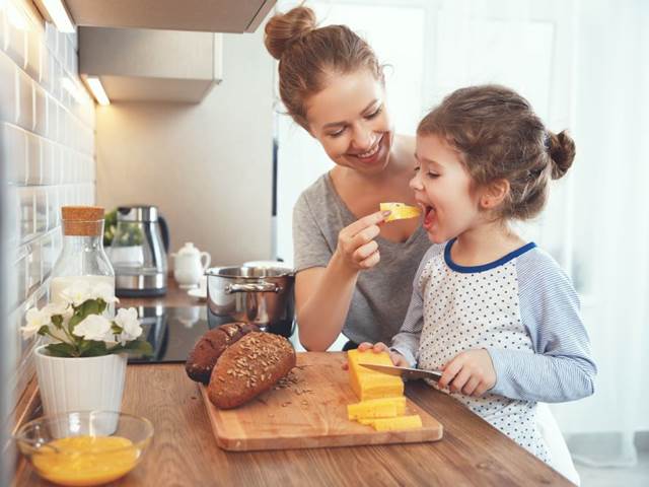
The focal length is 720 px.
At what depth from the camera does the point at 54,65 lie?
1538mm

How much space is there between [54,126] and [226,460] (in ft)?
3.12

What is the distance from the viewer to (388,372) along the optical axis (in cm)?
113

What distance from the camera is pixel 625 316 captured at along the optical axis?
3.41 metres

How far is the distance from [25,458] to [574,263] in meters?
3.05

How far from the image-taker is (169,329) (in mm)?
1721

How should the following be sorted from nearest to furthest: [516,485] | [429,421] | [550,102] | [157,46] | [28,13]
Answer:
[516,485]
[429,421]
[28,13]
[157,46]
[550,102]

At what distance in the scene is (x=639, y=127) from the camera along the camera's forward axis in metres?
3.33

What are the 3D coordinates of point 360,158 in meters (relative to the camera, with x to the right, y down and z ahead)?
(0.08, -0.19, 1.64)

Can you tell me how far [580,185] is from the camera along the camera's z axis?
339cm

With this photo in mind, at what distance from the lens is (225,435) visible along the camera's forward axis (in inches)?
36.5

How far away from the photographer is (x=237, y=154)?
2779 mm

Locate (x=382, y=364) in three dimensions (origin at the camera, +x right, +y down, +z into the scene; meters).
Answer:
(0.09, 0.19, 1.13)

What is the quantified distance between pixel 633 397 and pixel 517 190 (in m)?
2.44

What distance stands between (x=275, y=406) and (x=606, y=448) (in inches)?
113

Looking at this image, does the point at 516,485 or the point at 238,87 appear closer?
the point at 516,485

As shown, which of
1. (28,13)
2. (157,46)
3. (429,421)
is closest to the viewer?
(429,421)

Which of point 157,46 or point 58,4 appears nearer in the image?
point 58,4

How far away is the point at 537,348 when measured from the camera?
1307mm

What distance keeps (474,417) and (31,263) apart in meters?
0.76

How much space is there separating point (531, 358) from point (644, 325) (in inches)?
98.4

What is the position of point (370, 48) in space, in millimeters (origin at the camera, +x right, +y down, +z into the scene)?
(106, -450, 1670)
